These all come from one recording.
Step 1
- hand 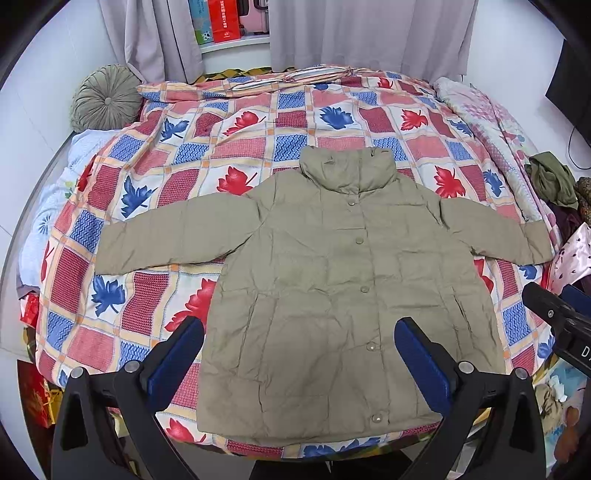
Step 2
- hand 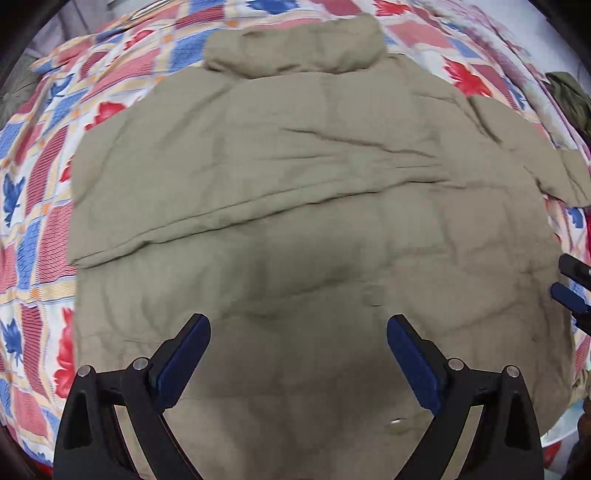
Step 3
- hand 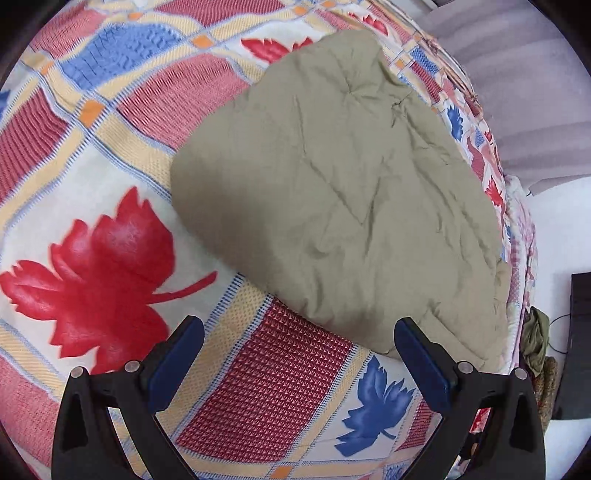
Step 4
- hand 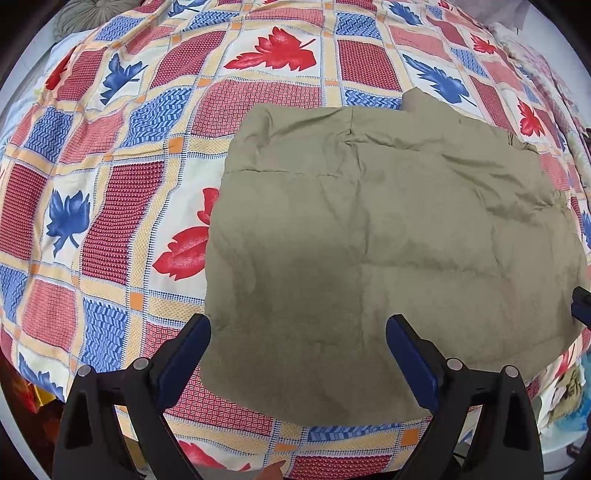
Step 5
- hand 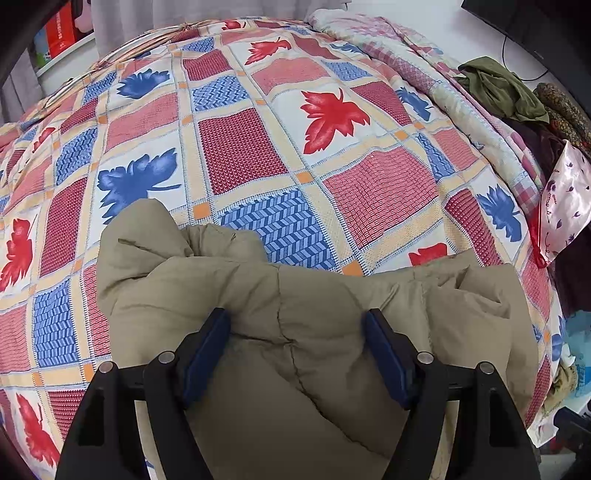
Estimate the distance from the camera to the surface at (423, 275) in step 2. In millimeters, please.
The distance from the camera to the surface at (423, 275) in step 2 is 145 mm.
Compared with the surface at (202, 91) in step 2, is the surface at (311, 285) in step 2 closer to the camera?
Yes
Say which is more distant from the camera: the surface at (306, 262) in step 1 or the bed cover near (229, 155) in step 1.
Between the surface at (306, 262) in step 1 and the bed cover near (229, 155) in step 1, the one lying at greater depth is the bed cover near (229, 155) in step 1.
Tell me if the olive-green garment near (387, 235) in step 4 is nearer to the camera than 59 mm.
No
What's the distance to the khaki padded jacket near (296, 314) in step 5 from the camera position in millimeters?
The camera is separated from the khaki padded jacket near (296, 314) in step 5 by 123 mm.
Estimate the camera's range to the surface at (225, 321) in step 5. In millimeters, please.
The surface at (225, 321) in step 5 has a depth from the camera of 111 mm.
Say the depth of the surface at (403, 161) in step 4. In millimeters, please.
The photo places the surface at (403, 161) in step 4 at a depth of 161 mm.
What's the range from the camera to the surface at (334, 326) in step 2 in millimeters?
From where the picture was taken, the surface at (334, 326) in step 2 is about 138 mm away.
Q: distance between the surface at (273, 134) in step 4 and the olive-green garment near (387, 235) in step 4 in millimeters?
The direct distance between the surface at (273, 134) in step 4 and the olive-green garment near (387, 235) in step 4 works out to 126 mm.
